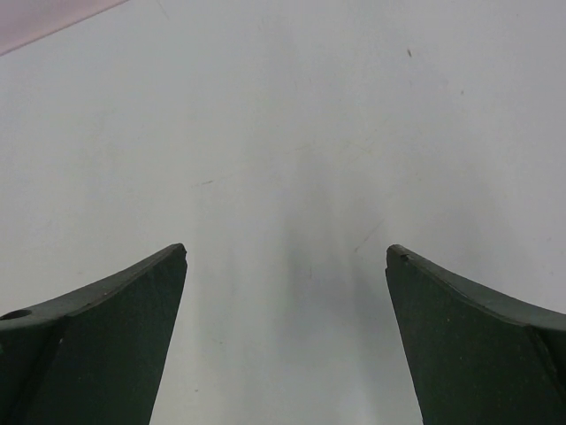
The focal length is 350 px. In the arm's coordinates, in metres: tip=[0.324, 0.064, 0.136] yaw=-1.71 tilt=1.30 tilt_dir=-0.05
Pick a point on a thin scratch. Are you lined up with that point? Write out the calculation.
Thin scratch: pixel (380, 223)
Spot straight below the gripper: (335, 296)
Gap right in the image ≈ 0.037 m
Gap up in the image ≈ 0.051 m
Image right, in the arm's axes = (cos(yaw), sin(yaw)) = (cos(-1.71), sin(-1.71)) = (-0.139, -0.990)
Image up, in the arm's axes = (-sin(yaw), cos(yaw)) = (0.990, -0.139)
Move = gap right × image right + gap up × image up = 0.037 × (-0.139, -0.990) + 0.051 × (0.990, -0.139) = (0.045, -0.044) m
Target = tip + move = (0.324, 0.064) + (0.045, -0.044) = (0.369, 0.020) m
Length of the move = √(0.045² + (-0.044)²) = 0.063 m
Lined up (within 0.02 m)? 0.063 ≥ 0.02, so no
